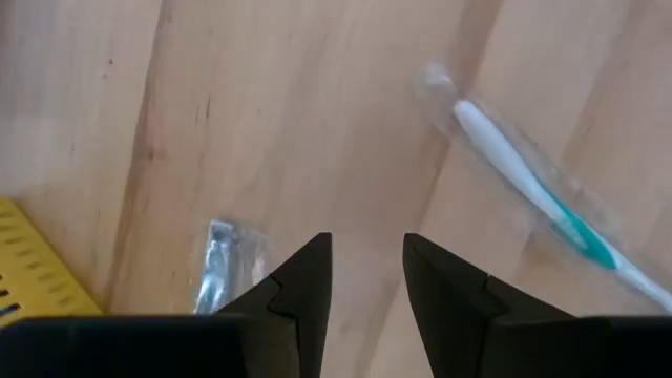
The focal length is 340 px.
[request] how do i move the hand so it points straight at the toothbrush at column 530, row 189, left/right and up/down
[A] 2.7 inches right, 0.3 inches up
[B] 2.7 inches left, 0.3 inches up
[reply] [A] 2.7 inches right, 0.3 inches up
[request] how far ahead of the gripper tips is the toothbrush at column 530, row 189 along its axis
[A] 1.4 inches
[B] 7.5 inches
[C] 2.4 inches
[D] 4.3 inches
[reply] [A] 1.4 inches
